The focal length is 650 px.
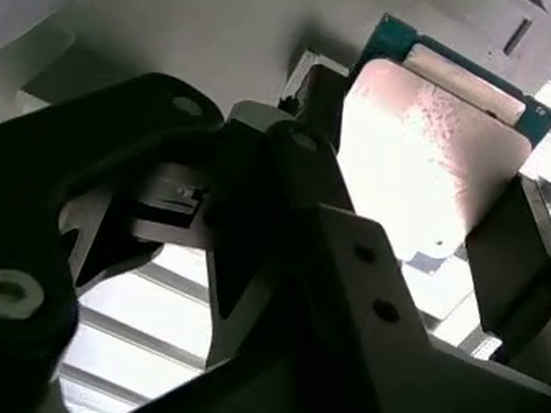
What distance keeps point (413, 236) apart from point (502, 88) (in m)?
0.041

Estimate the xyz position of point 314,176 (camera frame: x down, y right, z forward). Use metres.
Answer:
(-0.005, 0.007, 0.107)

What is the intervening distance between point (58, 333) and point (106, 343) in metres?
0.254

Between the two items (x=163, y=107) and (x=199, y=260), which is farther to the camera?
(x=199, y=260)

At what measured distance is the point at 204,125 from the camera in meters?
0.110

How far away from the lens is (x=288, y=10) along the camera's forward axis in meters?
0.207

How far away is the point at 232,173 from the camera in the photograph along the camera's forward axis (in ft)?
0.363

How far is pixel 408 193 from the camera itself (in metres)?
0.148

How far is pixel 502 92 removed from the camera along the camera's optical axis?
13.6cm

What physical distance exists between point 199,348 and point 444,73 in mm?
209

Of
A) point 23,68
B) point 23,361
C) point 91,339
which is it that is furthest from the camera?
point 91,339

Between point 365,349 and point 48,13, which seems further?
point 48,13

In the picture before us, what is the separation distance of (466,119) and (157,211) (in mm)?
68

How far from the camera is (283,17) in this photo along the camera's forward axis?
0.684 feet

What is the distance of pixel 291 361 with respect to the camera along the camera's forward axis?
0.081m

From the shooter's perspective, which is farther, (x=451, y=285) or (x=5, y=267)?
(x=451, y=285)

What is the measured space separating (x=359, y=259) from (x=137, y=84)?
0.051 metres

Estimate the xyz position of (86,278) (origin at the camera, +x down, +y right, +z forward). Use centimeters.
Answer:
(1.1, -2.9, 10.7)

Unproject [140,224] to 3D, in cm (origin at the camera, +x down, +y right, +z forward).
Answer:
(0.3, -2.1, 11.0)

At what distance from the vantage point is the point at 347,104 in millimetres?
137

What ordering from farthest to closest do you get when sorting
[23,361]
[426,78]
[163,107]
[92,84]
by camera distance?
[92,84] → [426,78] → [163,107] → [23,361]

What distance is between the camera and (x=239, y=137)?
0.382 feet
